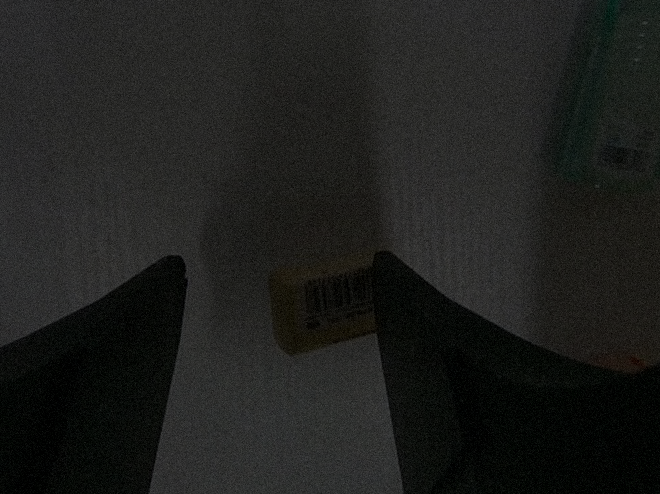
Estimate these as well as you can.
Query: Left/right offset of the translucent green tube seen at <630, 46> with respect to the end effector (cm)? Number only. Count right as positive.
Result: 9.4
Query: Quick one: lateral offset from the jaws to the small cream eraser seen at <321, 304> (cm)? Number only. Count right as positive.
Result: 1.2
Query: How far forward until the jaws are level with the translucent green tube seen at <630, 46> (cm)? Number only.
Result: 3.8
